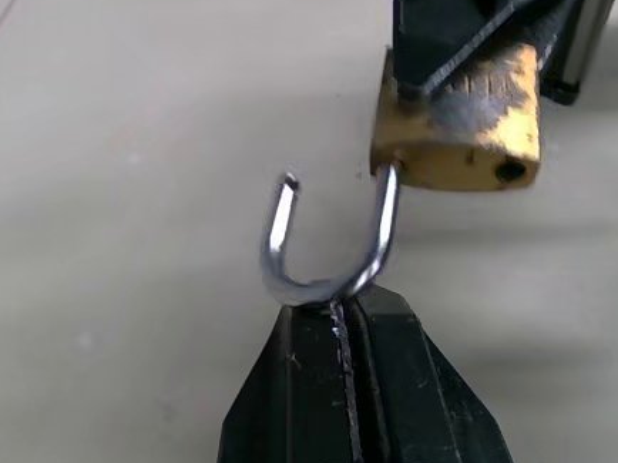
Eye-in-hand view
**Question:** Distance, the brass padlock near (456, 123) to the silvery shackle near (385, 221)? Round it.
**Answer:** The actual distance between the brass padlock near (456, 123) and the silvery shackle near (385, 221) is close to 2cm.

**Question:** What is the depth value of the spot at pixel (483, 288)? Round it.
**Answer:** The distance between the camera and the spot at pixel (483, 288) comes out to 20cm.

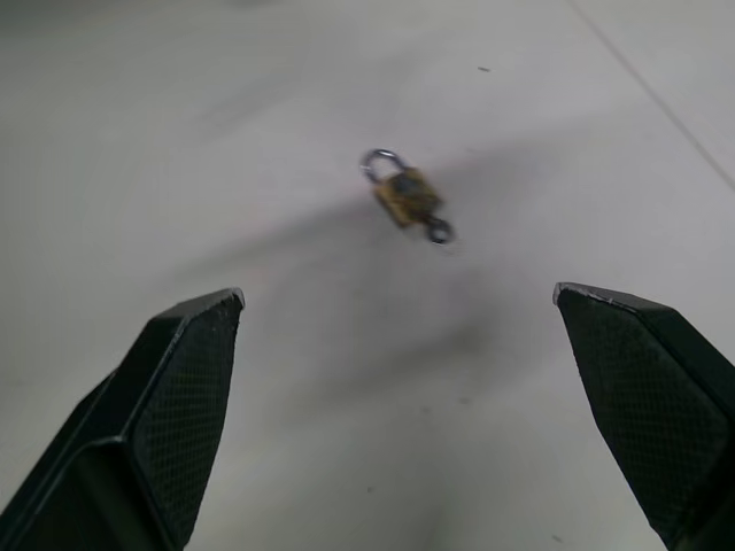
**Question:** Distance, the shackle near (378, 160) to the spot at pixel (571, 333)? Round it.
**Answer:** The actual distance between the shackle near (378, 160) and the spot at pixel (571, 333) is close to 14cm.

**Question:** What is the depth value of the spot at pixel (472, 409)? Round it.
**Answer:** The distance between the camera and the spot at pixel (472, 409) comes out to 15cm.

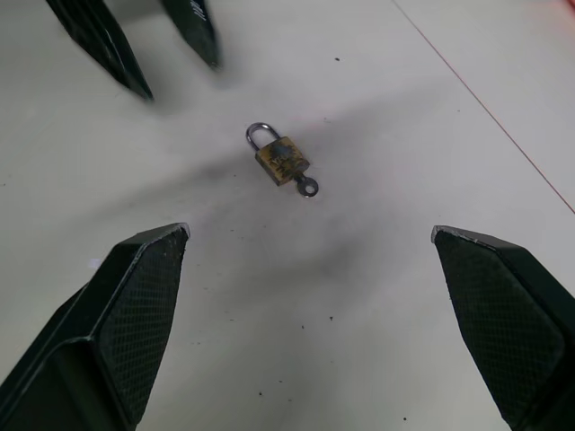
**Question:** Distance, the spot at pixel (384, 219) to the tiny brass-yellow padlock near (280, 159)? Round it.
**Answer:** The actual distance between the spot at pixel (384, 219) and the tiny brass-yellow padlock near (280, 159) is close to 7cm.

**Question:** What is the depth value of the tiny brass-yellow padlock near (280, 159)? Round it.
**Answer:** The distance between the camera and the tiny brass-yellow padlock near (280, 159) comes out to 20cm.

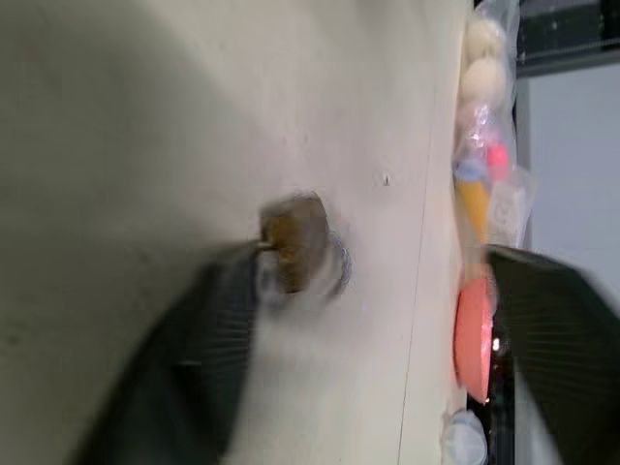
**Question:** Distance, the spot at pixel (403, 315) to the padlock near (295, 243)? Round it.
**Answer:** The actual distance between the spot at pixel (403, 315) and the padlock near (295, 243) is close to 16cm.

**Question:** What is the depth value of the spot at pixel (201, 97)? Round it.
**Answer:** The distance between the camera and the spot at pixel (201, 97) comes out to 9cm.

